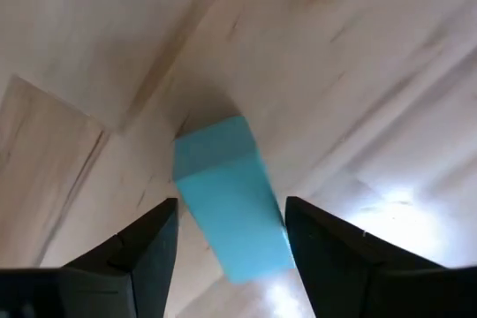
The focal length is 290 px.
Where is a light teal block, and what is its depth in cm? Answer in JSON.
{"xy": [228, 210], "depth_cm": 10.3}
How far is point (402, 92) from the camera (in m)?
0.117
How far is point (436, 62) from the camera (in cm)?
11.1
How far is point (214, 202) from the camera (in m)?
0.100
